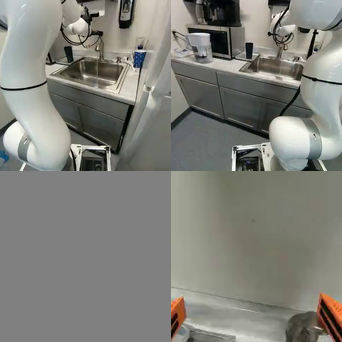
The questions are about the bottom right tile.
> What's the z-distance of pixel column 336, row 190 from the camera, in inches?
9.6 inches.
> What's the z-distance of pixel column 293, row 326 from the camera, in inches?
9.7 inches.
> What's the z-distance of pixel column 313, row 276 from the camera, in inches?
12.9 inches.
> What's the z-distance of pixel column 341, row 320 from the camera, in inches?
5.3 inches.
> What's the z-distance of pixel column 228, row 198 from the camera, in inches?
11.0 inches.
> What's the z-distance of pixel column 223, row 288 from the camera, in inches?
15.5 inches.
